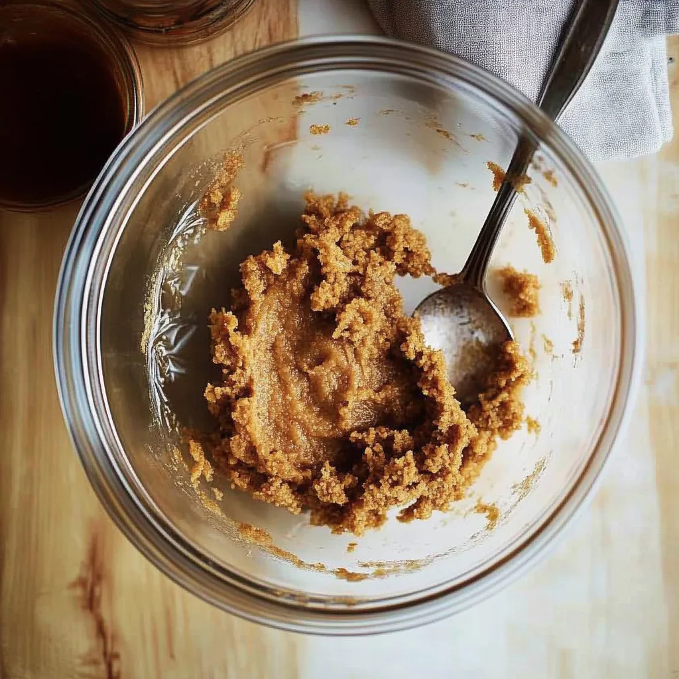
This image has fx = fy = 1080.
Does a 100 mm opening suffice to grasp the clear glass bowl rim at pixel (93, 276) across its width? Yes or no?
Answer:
No.
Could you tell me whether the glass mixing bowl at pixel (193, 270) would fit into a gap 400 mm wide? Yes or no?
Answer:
Yes.
